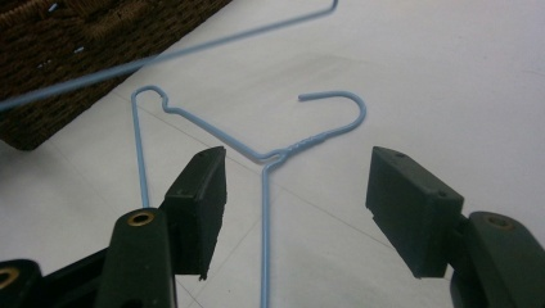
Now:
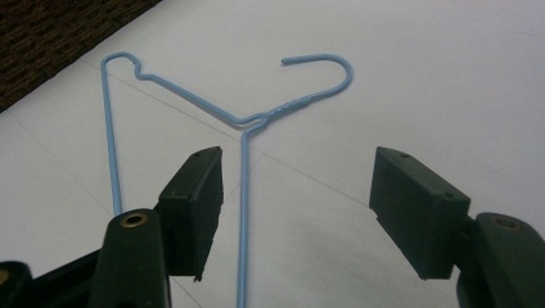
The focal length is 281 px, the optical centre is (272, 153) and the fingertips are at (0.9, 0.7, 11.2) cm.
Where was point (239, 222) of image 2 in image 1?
[261, 254]
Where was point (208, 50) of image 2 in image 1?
[230, 85]
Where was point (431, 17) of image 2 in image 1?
[440, 54]
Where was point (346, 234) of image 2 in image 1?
[360, 268]
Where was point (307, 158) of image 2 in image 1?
[323, 193]
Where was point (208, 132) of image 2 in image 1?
[231, 166]
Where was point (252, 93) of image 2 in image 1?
[271, 128]
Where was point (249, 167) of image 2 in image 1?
[270, 201]
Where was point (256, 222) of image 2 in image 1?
[276, 254]
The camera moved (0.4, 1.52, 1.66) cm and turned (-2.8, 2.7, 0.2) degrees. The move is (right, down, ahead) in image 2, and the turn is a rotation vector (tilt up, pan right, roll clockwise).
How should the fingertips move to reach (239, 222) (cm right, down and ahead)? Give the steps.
Match in image 1: (261, 254)
Lens distortion: small
With the camera's turn undone = (261, 254) rotated by (2.8, -2.7, -0.2) degrees = (248, 239)
Parallax in y = 239 - 222 = 17 px
Pixels from centre = 239 - 153 = 86 px
Depth = (focal length · move down - pixels from centre · move ahead) / parallax = (281 · 1.52 - 86 · 1.66) / 17 = (427.12 - 142.76) / 17 = 284.36 / 17 = 16.7 cm
Right of the camera = (x - centre x) · depth / focal length = (239 - 272) · 16.7 / 281 = -2.0 cm
Down from the camera = (y - centre y) · depth / focal length = (222 - 153) · 16.7 / 281 = 4.1 cm
Offset = (right, down, depth) - fingertips = (-2.0, 4.1, 16.7) - (0.9, 0.7, 11.2) = (-2.9, 3.4, 5.5) cm
Between the fingers? no
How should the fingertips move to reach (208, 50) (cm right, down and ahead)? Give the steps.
Match in image 1: (230, 85)
Lens distortion: small
With the camera's turn undone = (230, 85) rotated by (2.8, -2.7, -0.2) degrees = (215, 70)
Parallax in y = 70 - 50 = 20 px
Pixels from centre = 70 - 153 = -83 px
Depth = (focal length · move down - pixels from centre · move ahead) / parallax = (281 · 1.52 - (-83) · 1.66) / 20 = (427.12 - (-137.78)) / 20 = 564.9 / 20 = 28.2 cm
Right of the camera = (x - centre x) · depth / focal length = (208 - 272) · 28.2 / 281 = -6.4 cm
Down from the camera = (y - centre y) · depth / focal length = (50 - 153) · 28.2 / 281 = -10.3 cm
Offset = (right, down, depth) - fingertips = (-6.4, -10.3, 28.2) - (0.9, 0.7, 11.2) = (-7.3, -11.0, 17.0) cm
Between the fingers? no
